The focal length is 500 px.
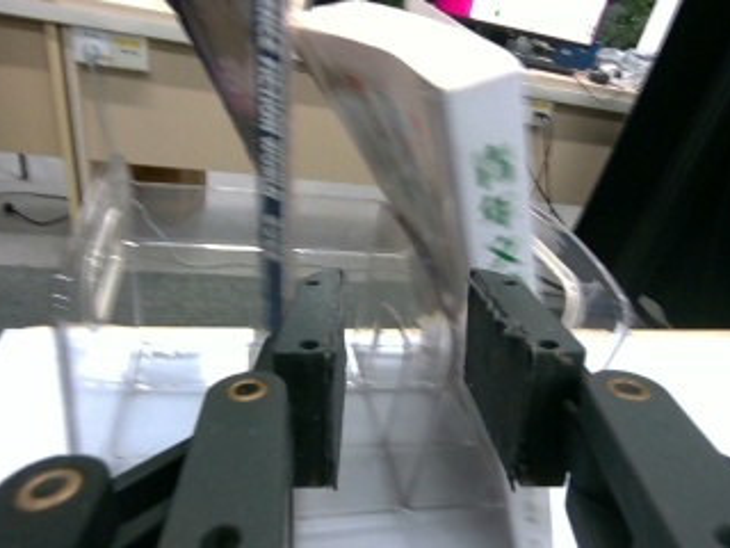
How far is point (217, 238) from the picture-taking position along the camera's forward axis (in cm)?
31.0

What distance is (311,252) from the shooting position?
33.0cm

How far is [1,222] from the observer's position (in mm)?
1634

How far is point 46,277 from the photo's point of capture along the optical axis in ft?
4.71

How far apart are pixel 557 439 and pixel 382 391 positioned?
0.913ft

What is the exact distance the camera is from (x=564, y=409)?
76 millimetres

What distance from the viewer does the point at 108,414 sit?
291mm

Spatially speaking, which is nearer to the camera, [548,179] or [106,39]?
[106,39]

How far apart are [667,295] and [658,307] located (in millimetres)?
58

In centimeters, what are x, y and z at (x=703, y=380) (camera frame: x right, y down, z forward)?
(30.1, 9.4, 43.5)

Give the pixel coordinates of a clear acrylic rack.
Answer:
(144, 284)

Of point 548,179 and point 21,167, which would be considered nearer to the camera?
point 548,179

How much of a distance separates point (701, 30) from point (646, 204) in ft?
1.52

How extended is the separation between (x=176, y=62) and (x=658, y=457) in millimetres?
1464

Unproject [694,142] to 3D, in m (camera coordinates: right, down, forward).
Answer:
(0.867, -0.345, 1.288)

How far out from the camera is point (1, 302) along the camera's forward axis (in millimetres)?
1309

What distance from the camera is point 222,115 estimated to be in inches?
54.77

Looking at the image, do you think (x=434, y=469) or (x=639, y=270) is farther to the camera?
(x=639, y=270)
